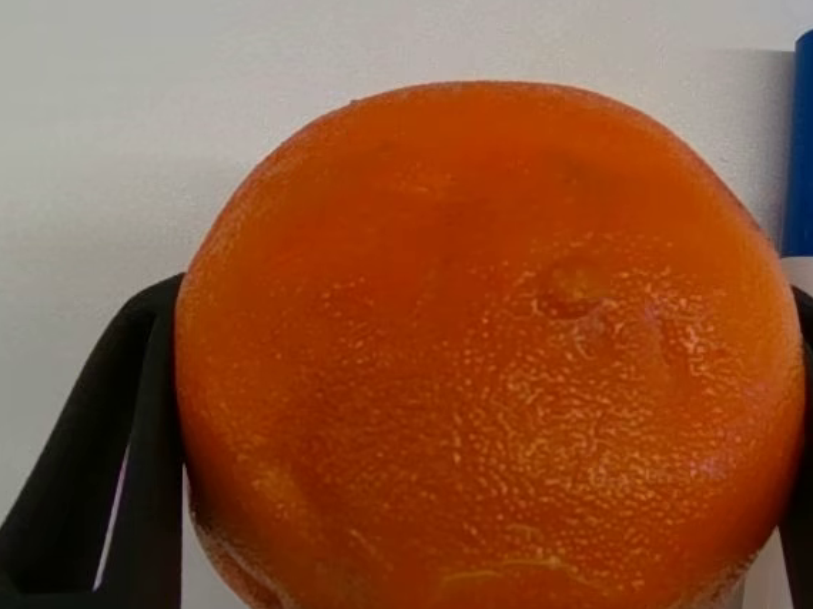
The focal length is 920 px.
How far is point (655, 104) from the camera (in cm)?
17.2
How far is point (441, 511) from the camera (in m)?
0.081
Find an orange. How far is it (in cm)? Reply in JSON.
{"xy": [491, 375], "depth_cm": 8.2}
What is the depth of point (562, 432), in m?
0.081
